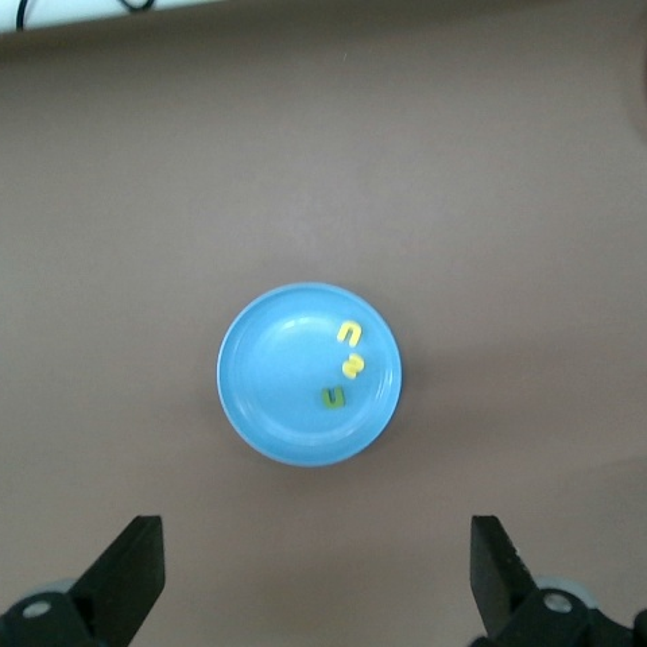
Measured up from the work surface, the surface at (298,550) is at 0.000 meters.
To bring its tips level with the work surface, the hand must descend 0.421 meters.
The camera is 0.580 meters above the work surface.
